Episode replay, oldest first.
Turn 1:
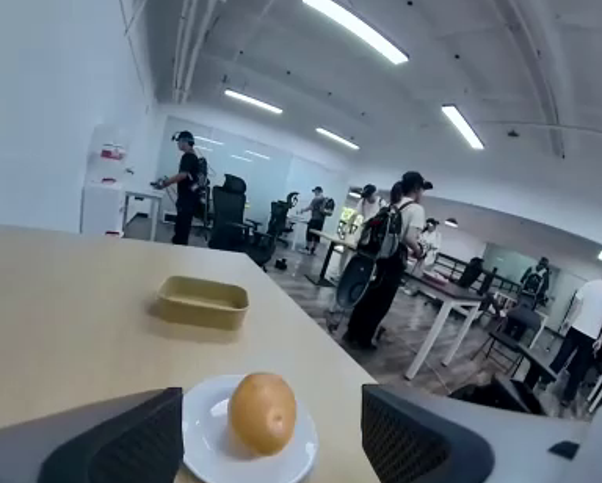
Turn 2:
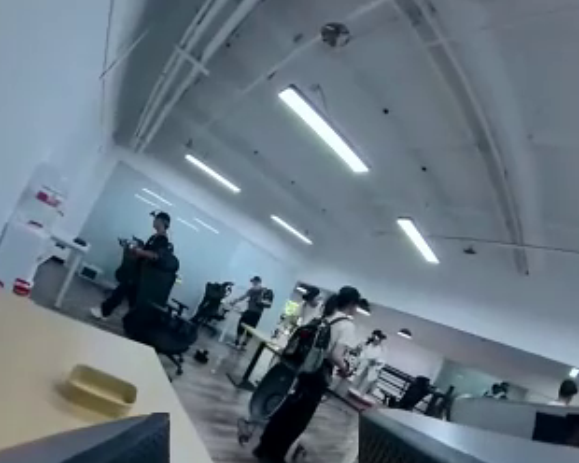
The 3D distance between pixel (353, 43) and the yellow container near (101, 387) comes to 3.057 meters.
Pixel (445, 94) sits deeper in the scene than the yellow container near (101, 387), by 1.927 meters.
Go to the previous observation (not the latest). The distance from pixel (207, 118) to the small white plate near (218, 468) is 5.415 meters.
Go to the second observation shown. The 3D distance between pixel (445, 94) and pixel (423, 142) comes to 0.767 meters.
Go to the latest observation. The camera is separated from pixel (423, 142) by 3.155 meters.
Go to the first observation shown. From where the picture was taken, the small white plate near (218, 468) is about 0.138 meters away.
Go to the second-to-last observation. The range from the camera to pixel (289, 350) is 0.369 meters.
